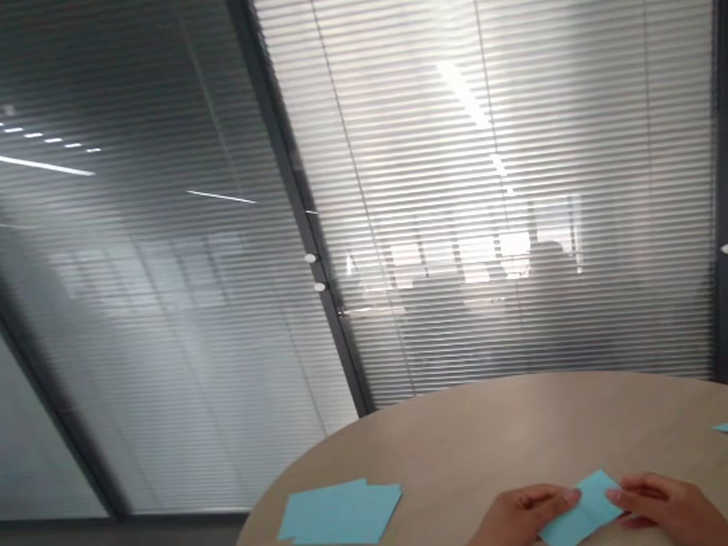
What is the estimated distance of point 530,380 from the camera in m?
0.918

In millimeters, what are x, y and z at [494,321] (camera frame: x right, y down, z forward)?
(699, 335, 2276)

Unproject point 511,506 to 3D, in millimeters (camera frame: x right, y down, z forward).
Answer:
(122, 277, 322)

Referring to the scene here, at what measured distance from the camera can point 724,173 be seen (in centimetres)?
91.6

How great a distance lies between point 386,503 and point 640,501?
32.7 centimetres

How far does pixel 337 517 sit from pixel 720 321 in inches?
43.06

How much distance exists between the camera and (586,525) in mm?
302

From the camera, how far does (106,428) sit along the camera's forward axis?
199.4cm

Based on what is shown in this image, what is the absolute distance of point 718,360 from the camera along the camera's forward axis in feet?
3.104

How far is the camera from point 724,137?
908 millimetres

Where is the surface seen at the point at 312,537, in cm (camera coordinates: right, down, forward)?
(-6.6, 39.6, 45.7)

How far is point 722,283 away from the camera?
93.1 cm

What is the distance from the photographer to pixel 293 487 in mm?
597

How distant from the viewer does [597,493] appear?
31.4 centimetres
